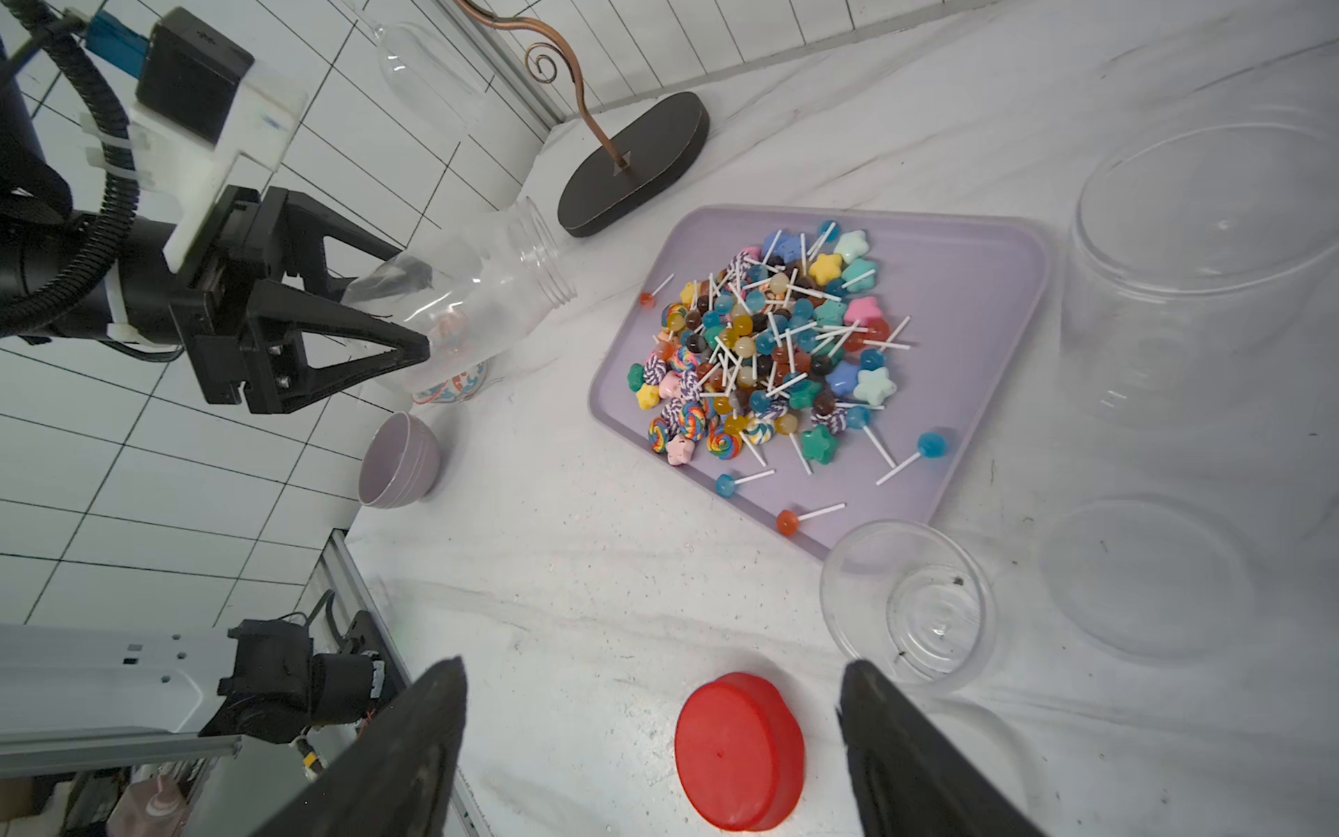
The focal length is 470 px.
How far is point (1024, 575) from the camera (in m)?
0.231
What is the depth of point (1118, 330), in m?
0.173
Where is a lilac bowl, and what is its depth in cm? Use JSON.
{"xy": [402, 486], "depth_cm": 54.7}
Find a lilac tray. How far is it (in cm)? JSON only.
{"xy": [959, 268], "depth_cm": 30.0}
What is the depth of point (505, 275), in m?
0.265
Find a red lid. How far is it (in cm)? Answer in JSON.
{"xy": [736, 736], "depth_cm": 25.6}
